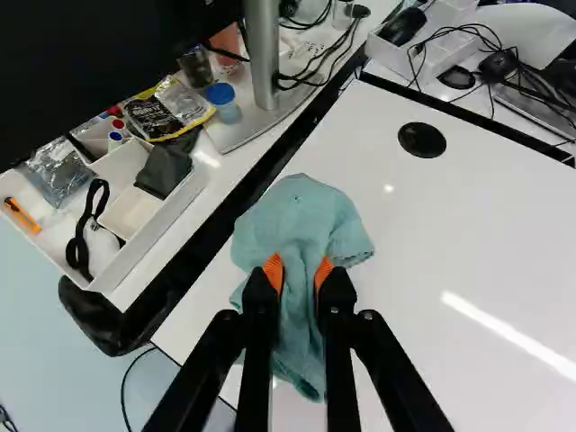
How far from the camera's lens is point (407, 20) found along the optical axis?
44.0cm

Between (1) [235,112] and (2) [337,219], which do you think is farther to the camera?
(1) [235,112]

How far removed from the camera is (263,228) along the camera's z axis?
5.85 inches

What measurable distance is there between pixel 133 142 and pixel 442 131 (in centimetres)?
53.6

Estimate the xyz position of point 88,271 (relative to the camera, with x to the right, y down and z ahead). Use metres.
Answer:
(-0.318, 0.072, 0.324)

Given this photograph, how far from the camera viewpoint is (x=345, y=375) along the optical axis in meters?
0.091

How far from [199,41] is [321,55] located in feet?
1.053

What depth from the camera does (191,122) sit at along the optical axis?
16.93 inches

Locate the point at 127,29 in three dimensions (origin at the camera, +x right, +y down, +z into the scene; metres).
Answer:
(-0.197, -0.228, 0.242)

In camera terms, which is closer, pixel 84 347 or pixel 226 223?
pixel 226 223

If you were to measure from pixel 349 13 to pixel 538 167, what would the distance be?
2.024 ft

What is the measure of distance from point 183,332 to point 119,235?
7.30 inches

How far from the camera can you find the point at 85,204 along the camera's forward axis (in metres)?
0.356

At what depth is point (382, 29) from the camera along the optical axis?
0.454 m

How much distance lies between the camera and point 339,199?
152 mm

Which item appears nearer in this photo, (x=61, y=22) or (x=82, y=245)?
(x=61, y=22)

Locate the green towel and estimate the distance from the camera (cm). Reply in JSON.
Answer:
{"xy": [297, 211], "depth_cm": 14.3}

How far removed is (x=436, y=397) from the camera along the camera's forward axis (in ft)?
0.769
